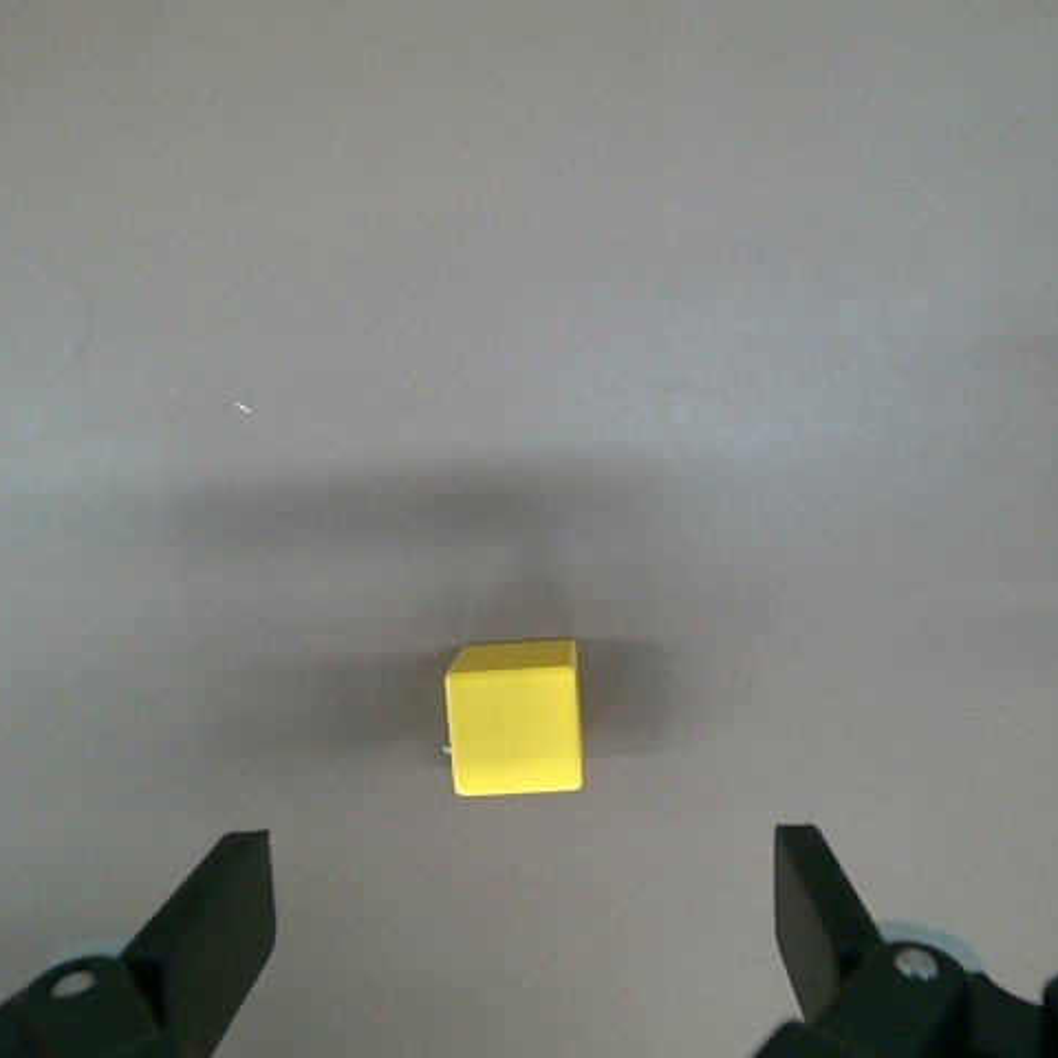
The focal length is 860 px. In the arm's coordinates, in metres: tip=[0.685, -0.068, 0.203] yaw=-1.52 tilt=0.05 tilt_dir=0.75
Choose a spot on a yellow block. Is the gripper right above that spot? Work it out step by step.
Yellow block: at (514, 693)
Going straight down, the gripper lands at: (563, 654)
Gap right in the picture ≈ -0.018 m
Gap up in the picture ≈ -0.012 m
Picture right, in the arm's axes = (cos(yaw), sin(yaw)) = (cos(-1.52), sin(-1.52)) = (0.051, -0.999)
Picture up, in the arm's axes = (-sin(yaw), cos(yaw)) = (0.999, 0.051)
Move = gap right · picture right + gap up · picture up = -0.018 · (0.051, -0.999) + (-0.012) · (0.999, 0.051) = (-0.013, 0.017) m
New position = tip + move = (0.685, -0.068) + (-0.013, 0.017) = (0.672, -0.051) m
Distance to move = √((-0.013)² + 0.017²) = 0.021 m
Lined up (within 0.02 m)? 0.021 ≥ 0.02, so no
